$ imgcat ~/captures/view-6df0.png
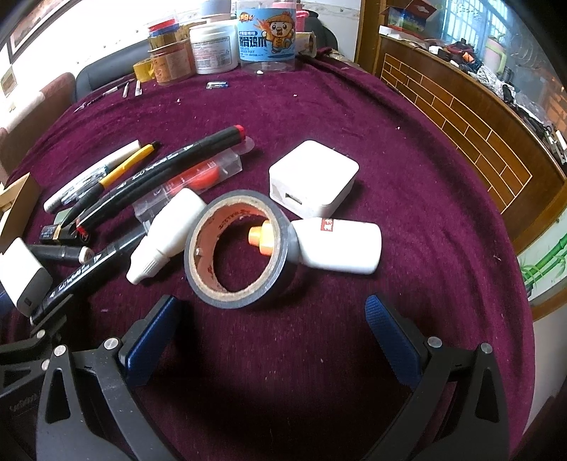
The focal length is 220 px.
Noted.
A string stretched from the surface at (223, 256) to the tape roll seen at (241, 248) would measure 0.012 meters.
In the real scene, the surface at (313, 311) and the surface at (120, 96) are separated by 0.515 meters, point to point.
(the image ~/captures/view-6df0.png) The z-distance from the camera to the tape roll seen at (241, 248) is 0.127 meters.
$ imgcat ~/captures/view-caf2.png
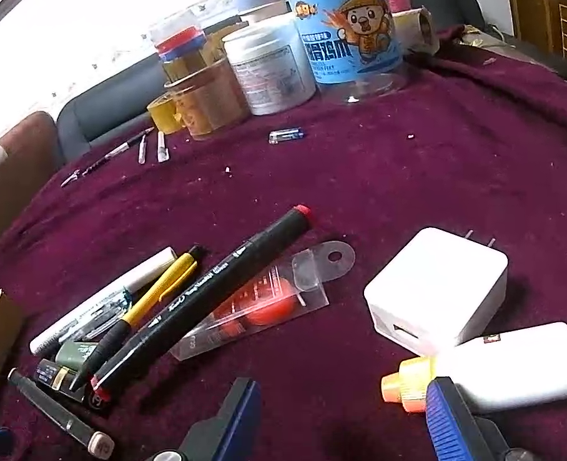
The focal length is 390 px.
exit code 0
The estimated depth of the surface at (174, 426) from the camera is 0.157 meters.
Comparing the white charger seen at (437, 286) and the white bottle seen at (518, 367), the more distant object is the white charger.
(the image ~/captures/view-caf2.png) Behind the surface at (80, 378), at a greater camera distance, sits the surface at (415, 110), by 0.131 meters.
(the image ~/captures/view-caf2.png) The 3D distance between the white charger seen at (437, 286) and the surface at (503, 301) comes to 0.037 meters.
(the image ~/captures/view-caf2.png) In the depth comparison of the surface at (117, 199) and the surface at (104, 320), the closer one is the surface at (104, 320).
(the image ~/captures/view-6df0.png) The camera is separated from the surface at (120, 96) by 0.309 meters.
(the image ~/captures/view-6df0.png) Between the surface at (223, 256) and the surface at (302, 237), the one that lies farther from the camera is the surface at (223, 256).
